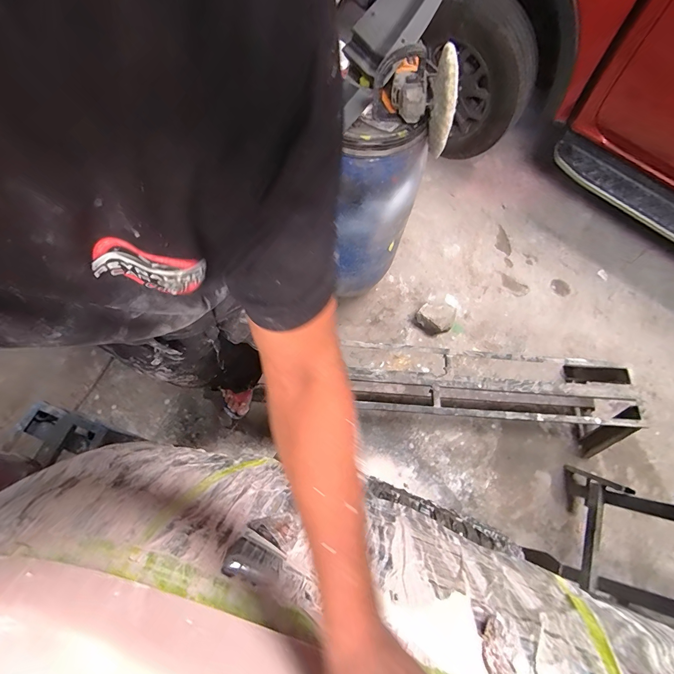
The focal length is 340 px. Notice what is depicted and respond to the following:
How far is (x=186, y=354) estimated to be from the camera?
67.1 centimetres

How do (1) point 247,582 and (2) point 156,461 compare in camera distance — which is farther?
(2) point 156,461

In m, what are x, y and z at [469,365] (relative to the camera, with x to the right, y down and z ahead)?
(0.652, 0.141, 1.689)

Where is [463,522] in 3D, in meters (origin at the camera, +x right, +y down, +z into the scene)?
(0.289, 0.424, 0.784)

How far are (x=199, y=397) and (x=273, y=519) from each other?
1.236 metres

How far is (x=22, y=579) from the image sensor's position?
0.324 m

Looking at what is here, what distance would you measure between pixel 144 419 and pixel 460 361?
149.3 centimetres

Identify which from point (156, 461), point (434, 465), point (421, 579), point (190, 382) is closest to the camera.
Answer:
point (421, 579)

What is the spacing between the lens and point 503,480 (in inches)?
58.23

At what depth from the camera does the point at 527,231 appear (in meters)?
1.918

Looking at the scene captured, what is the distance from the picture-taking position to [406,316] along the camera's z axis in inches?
68.99

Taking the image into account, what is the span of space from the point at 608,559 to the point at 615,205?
1534mm

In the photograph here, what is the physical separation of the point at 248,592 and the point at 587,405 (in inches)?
64.41

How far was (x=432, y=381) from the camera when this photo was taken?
51.91 inches

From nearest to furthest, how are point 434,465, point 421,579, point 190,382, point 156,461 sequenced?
point 421,579, point 156,461, point 190,382, point 434,465

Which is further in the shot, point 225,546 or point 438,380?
point 438,380

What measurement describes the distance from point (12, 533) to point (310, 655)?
1.303 feet

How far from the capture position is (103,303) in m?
0.278

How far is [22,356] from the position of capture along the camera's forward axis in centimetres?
153.5

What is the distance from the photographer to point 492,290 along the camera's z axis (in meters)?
1.791

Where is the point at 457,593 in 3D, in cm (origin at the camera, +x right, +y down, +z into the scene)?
(15.1, 32.1, 42.8)

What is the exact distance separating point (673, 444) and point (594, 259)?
3.163 feet

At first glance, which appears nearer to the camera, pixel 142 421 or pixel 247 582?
pixel 247 582
